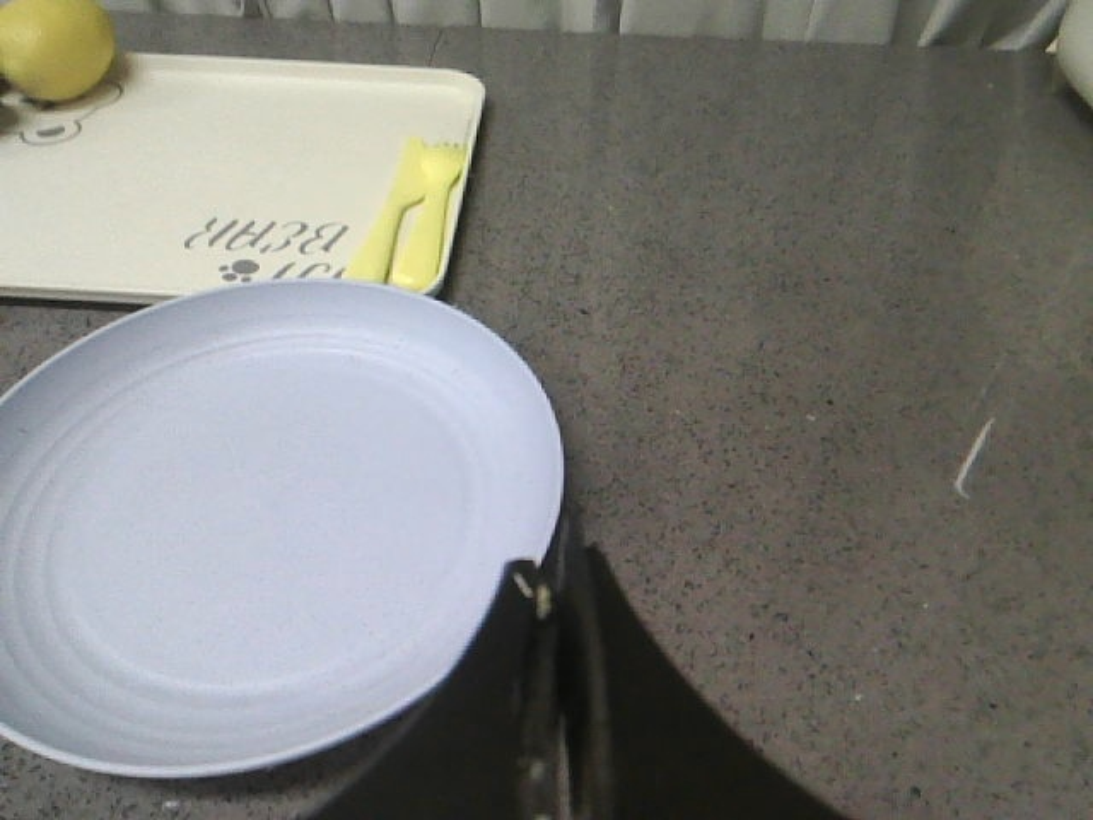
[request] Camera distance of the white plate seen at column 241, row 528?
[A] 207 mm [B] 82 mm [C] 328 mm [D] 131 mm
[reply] [C] 328 mm
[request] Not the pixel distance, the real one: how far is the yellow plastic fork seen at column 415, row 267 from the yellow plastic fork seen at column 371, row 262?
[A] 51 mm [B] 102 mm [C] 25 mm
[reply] [C] 25 mm
